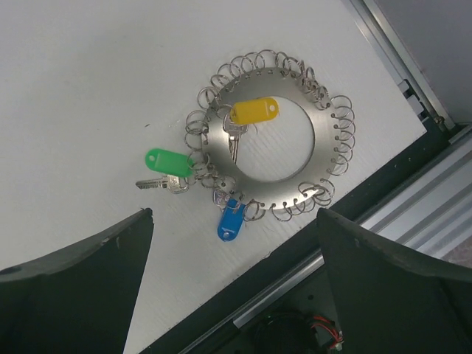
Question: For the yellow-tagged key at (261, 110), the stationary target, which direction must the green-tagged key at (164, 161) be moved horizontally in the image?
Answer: right

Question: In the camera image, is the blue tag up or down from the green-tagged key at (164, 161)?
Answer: down

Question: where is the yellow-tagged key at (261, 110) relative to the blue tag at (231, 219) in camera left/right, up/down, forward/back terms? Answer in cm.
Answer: right: 2.9 centimeters / up: 10.8 centimeters / back: 1.2 centimeters

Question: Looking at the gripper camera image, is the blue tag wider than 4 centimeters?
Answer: no

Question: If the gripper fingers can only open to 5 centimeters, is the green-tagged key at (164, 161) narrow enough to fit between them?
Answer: yes

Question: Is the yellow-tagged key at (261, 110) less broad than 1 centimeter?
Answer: no

